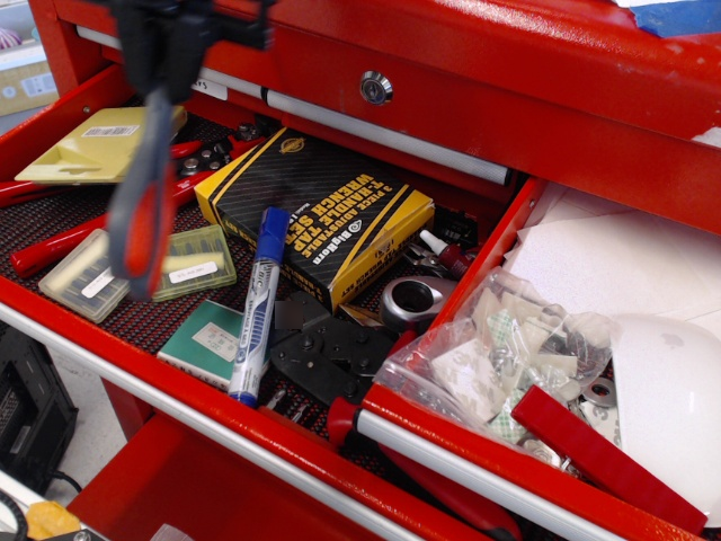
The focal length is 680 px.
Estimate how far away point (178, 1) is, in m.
0.326
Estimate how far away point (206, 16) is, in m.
0.318
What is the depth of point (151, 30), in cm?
34.4
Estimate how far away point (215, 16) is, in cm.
32.6
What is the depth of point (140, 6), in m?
0.315
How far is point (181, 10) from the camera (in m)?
0.322
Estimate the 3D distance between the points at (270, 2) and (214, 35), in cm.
3.4
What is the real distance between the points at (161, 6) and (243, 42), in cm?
4.1
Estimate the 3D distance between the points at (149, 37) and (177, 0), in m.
0.027
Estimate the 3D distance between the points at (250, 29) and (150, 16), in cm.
4.8
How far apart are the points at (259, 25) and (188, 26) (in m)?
0.033
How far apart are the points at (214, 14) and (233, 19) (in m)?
0.009
